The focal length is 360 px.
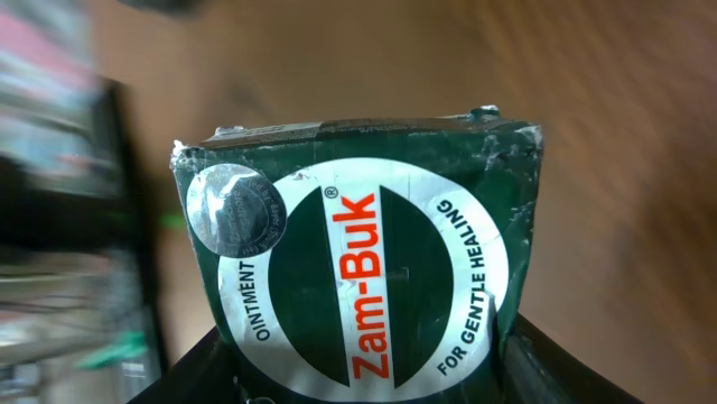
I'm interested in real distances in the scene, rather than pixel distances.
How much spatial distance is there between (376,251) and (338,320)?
0.016 meters

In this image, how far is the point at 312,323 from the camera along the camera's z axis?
2.77 inches

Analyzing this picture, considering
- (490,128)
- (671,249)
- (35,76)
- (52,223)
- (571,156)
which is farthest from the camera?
(35,76)

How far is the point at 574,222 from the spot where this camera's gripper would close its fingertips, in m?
0.186

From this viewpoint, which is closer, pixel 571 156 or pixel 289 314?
pixel 289 314

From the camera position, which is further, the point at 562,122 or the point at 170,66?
the point at 170,66

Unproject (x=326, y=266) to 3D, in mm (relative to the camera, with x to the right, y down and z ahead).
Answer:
(-5, 12, 67)

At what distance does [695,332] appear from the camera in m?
0.189

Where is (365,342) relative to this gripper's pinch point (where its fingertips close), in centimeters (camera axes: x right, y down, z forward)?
(0.2, -0.7, -2.3)

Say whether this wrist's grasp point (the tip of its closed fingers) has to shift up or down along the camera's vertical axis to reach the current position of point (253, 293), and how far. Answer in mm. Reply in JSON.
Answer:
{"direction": "up", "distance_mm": 17}

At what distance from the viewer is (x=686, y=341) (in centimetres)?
19.0

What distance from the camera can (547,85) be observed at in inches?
9.48

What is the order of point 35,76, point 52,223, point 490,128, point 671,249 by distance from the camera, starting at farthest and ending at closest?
point 35,76, point 52,223, point 671,249, point 490,128

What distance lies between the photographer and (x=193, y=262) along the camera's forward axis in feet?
1.209

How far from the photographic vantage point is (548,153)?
0.768ft

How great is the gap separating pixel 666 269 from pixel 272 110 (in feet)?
1.046

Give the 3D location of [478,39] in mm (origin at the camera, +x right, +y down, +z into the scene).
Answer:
(91, -119, 267)

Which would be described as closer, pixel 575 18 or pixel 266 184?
pixel 266 184

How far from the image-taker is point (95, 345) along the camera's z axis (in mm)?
383

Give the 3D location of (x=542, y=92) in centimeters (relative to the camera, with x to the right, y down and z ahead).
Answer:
(12.5, -7.2, 24.1)

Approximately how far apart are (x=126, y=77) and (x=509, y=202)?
55.9 cm

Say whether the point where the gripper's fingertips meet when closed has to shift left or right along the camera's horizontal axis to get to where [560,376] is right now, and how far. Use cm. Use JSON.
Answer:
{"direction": "right", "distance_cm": 3.3}

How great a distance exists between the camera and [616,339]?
203mm

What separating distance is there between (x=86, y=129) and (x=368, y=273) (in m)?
0.548

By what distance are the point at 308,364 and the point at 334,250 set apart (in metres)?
0.025

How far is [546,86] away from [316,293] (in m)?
0.238

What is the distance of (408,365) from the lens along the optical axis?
0.237 ft
